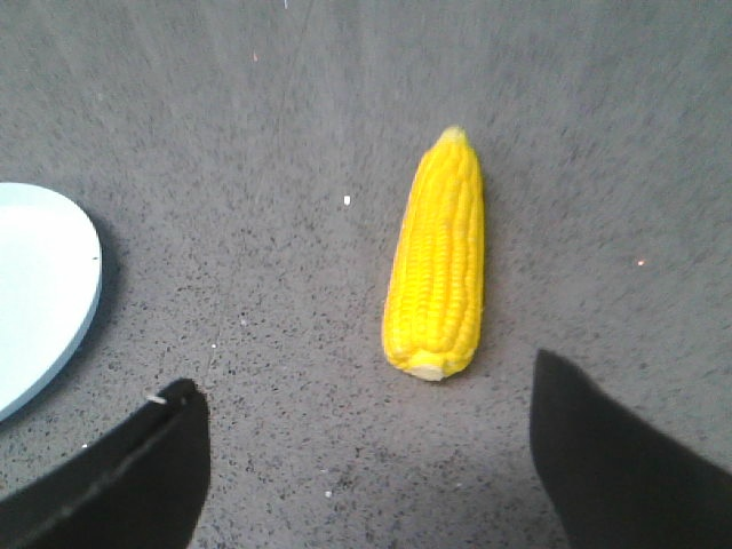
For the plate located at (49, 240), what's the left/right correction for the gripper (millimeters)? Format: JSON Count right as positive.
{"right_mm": -211}

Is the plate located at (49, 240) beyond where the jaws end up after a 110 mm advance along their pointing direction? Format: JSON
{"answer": true}

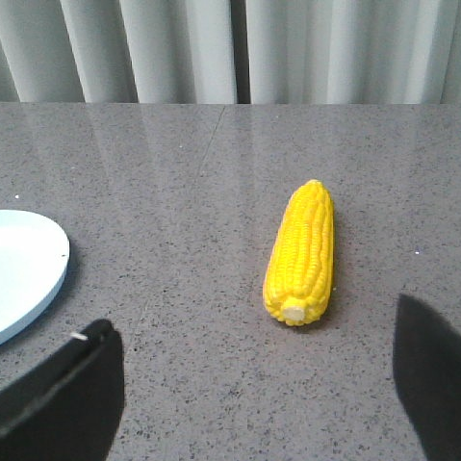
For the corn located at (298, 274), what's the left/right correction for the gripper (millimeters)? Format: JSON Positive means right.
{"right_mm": 30}

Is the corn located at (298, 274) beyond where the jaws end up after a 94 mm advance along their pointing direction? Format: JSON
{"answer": true}

